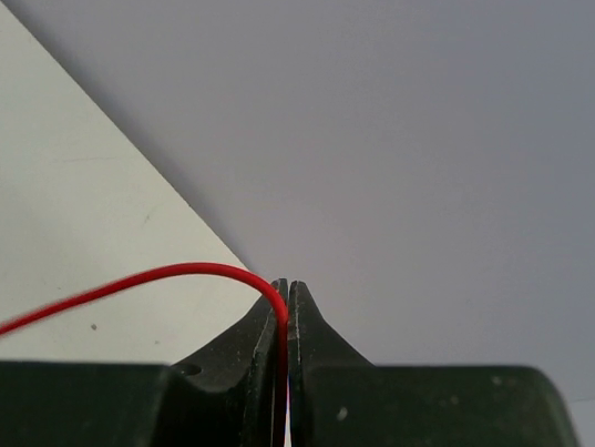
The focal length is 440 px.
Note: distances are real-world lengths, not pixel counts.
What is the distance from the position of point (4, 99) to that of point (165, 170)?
0.204 meters

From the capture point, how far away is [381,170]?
48.3 cm

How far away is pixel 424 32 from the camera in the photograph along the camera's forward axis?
1.302 ft

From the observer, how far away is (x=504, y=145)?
0.415m

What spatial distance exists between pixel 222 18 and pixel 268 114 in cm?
11.1

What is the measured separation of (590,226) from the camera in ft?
1.366

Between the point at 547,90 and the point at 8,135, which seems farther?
the point at 8,135

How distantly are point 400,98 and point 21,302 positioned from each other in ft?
1.438

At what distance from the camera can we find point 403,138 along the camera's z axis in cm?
45.4

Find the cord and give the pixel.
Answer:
(161,275)

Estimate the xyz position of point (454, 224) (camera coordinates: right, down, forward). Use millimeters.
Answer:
(174, 1, 477)

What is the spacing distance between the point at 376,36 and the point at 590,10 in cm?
17.3

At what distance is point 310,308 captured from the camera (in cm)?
11.2

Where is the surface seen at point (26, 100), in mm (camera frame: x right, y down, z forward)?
(-337, -152, 546)

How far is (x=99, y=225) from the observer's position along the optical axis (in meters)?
0.534

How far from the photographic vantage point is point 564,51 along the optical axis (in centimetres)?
36.0

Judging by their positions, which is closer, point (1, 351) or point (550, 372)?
point (1, 351)

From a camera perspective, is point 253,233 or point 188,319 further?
point 253,233
